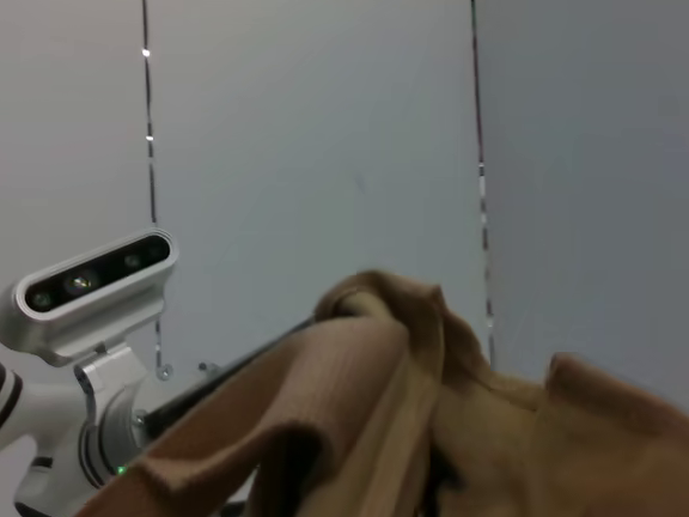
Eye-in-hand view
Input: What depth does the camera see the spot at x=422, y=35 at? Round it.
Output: About 88 cm from the camera.
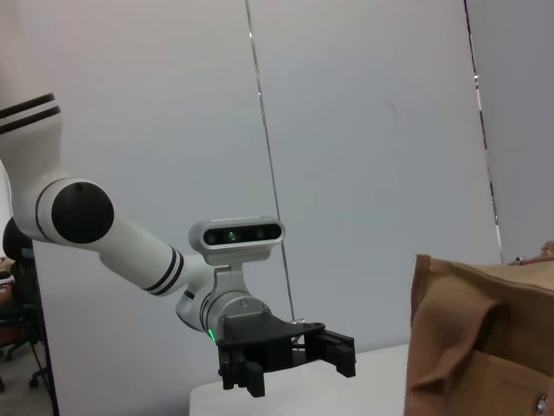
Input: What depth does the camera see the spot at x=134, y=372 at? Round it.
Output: About 86 cm from the camera.
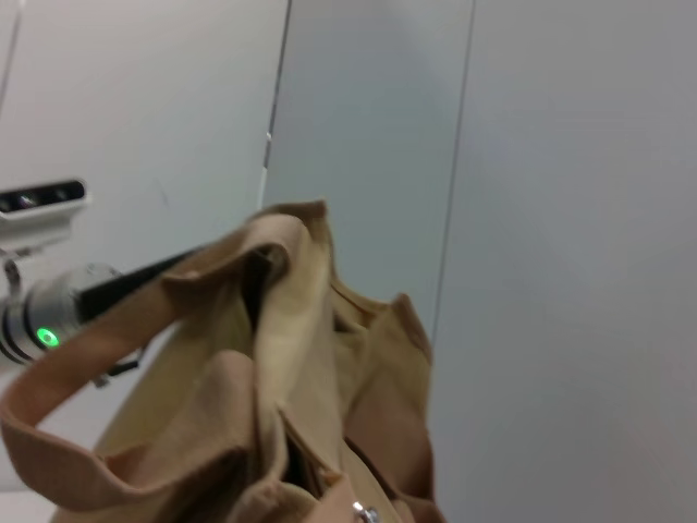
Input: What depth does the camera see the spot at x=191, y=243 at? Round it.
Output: About 100 cm from the camera.
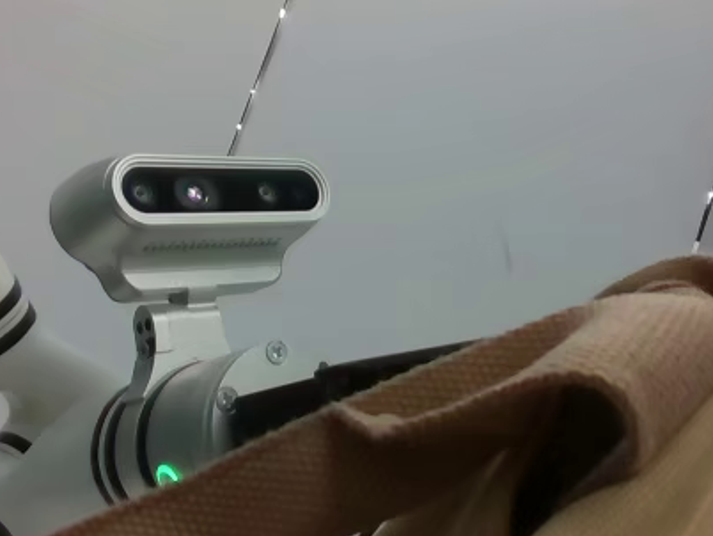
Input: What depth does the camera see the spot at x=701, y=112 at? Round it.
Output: About 90 cm from the camera.
